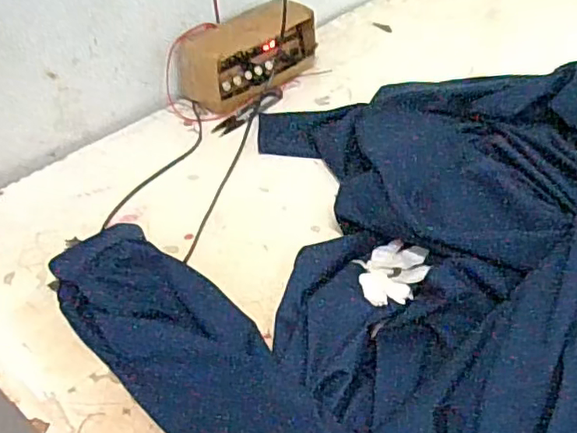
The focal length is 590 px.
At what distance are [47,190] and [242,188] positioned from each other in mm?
208

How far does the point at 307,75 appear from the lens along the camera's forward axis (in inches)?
31.63

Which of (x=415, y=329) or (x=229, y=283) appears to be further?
(x=229, y=283)

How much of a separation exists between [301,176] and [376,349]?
0.248 metres

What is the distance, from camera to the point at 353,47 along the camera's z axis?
0.871 meters

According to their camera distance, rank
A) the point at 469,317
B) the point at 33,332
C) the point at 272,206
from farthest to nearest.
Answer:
the point at 272,206 > the point at 33,332 > the point at 469,317

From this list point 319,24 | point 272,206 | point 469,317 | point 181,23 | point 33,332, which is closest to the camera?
point 469,317

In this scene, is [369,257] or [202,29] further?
[202,29]

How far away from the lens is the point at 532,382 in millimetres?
390

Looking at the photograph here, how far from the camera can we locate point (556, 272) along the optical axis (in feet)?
1.494

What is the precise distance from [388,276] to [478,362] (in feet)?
0.385

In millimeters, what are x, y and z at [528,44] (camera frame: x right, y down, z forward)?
(358, -255, 868)

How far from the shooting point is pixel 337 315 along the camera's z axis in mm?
481

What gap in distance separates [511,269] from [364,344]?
14.0 cm

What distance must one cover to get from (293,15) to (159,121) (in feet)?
0.711

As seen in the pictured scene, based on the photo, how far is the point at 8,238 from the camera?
0.595 m

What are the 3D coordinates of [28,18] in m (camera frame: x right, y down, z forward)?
(-0.258, -0.197, 0.625)

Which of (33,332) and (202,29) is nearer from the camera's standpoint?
(33,332)

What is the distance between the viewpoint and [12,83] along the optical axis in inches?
24.97

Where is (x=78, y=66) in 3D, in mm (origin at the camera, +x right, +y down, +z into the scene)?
(-230, -164, 681)

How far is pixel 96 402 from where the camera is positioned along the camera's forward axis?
0.458 meters

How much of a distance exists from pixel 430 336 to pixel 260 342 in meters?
0.136

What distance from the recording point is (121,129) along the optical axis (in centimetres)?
73.6
